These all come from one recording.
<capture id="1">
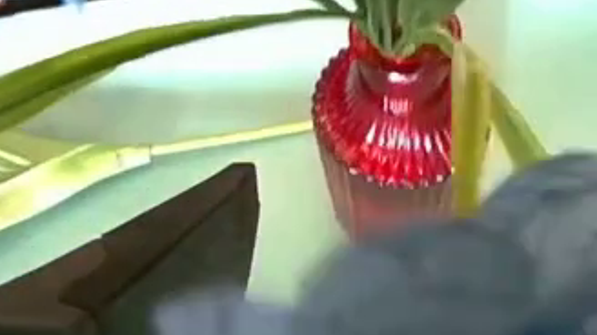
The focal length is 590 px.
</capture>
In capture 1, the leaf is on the left.
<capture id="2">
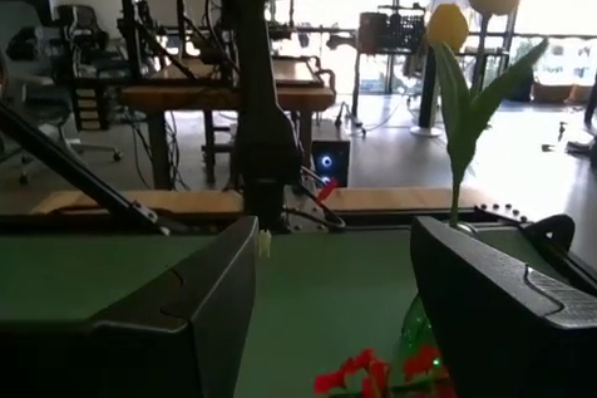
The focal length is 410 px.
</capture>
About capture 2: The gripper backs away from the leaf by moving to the left.
